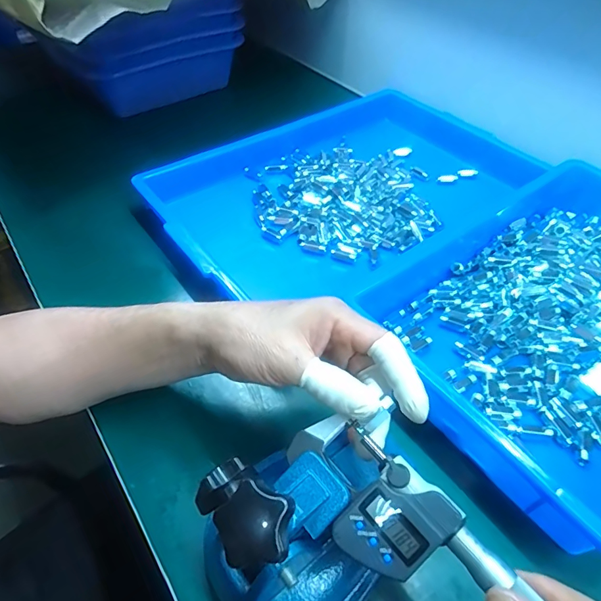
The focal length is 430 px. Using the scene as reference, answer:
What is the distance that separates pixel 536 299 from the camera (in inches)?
15.96

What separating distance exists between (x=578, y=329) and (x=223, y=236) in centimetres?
36.2

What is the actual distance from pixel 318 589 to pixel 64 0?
52.0cm

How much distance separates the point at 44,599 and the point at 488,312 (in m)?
0.546

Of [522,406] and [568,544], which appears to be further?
[522,406]

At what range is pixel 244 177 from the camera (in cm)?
56.5

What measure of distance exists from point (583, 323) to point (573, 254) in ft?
0.277

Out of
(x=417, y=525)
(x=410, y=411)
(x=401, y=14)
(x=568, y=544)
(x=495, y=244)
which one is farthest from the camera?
(x=401, y=14)

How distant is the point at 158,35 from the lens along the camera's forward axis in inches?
23.65

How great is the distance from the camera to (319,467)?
0.243 m

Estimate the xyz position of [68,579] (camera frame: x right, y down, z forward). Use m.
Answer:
(-0.257, 0.309, 0.480)

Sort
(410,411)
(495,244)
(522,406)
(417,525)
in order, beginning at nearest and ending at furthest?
(417,525), (410,411), (522,406), (495,244)

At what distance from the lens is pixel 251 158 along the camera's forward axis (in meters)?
0.566

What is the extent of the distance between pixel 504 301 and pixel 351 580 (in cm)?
27.4

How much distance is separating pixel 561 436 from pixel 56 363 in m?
0.385

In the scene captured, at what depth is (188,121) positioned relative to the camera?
762mm

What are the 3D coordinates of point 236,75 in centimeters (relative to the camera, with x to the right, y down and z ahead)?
(-11.7, -41.2, 79.3)

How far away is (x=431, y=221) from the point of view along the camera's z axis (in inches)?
20.00

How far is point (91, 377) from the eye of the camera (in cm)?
31.9

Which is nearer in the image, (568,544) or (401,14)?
(568,544)

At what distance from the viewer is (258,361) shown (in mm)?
261

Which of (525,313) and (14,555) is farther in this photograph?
(14,555)

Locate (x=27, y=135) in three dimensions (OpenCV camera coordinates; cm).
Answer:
(-43.5, -26.3, 69.3)
